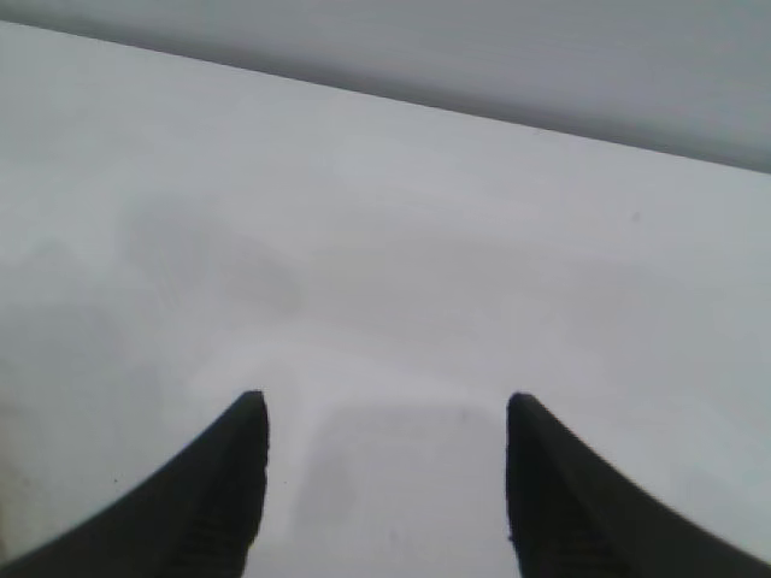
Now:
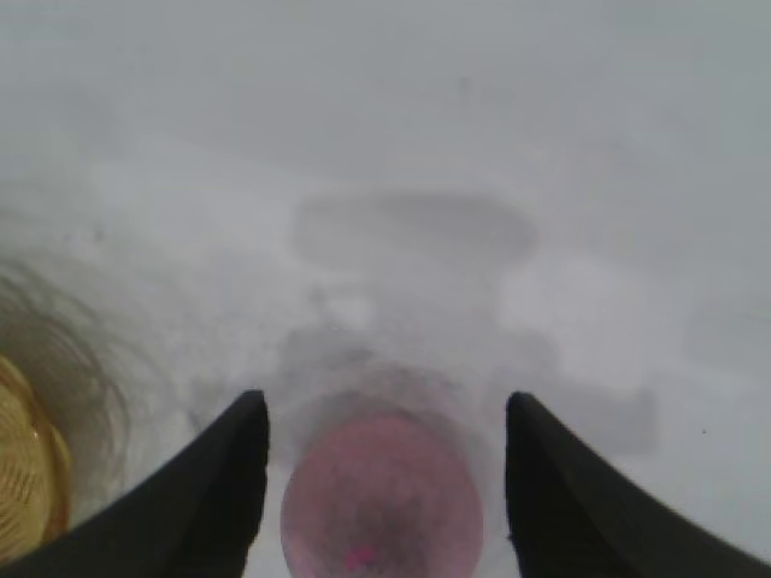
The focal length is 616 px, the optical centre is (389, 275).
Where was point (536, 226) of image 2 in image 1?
hidden
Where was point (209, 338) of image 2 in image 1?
out of view
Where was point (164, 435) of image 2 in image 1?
out of view
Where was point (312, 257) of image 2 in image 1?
out of view
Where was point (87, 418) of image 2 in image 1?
out of view
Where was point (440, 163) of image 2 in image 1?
[432, 483]
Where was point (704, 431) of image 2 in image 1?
out of view
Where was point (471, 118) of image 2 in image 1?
[459, 440]
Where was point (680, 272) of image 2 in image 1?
out of view
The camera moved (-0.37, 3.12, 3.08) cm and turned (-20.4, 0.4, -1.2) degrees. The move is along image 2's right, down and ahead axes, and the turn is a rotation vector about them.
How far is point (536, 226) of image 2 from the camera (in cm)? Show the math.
In image 1: hidden, so can't triangulate
Depth by eye: about 21.1 cm
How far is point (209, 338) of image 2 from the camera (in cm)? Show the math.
In image 1: out of view, so can't triangulate
Depth by eye: about 21.7 cm
